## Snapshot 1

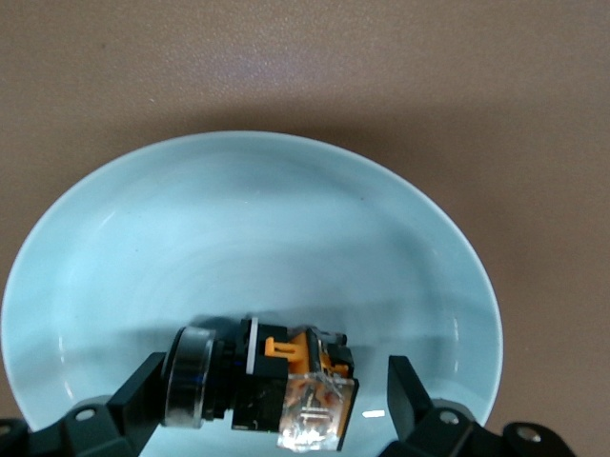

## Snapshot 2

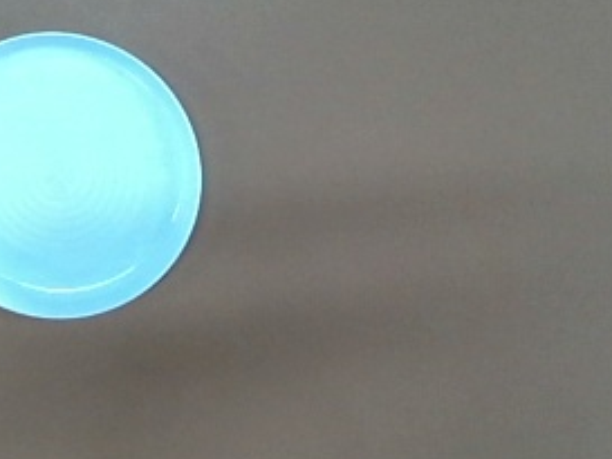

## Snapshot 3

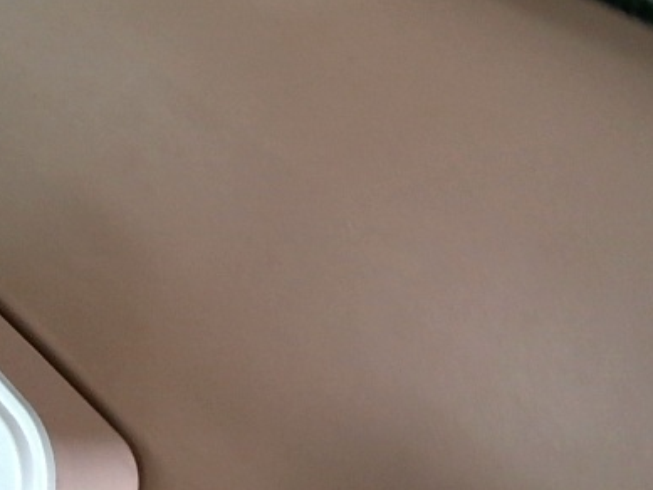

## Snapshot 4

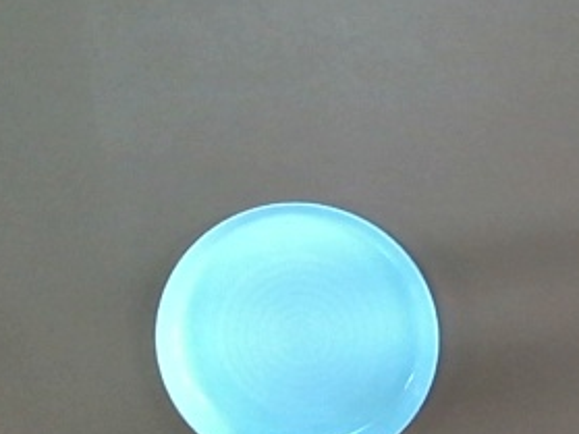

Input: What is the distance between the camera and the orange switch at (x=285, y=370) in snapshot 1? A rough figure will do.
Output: Close to 13 cm.
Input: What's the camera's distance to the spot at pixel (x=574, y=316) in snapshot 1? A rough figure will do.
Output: 15 cm, roughly.
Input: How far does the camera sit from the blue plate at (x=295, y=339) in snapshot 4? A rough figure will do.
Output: Looks like 55 cm.
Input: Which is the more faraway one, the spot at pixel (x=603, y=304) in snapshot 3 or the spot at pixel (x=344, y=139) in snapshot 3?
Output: Looks like the spot at pixel (x=344, y=139) in snapshot 3.
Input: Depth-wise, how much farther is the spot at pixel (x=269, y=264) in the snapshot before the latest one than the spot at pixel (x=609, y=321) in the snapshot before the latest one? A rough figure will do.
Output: Depth difference is 7 cm.
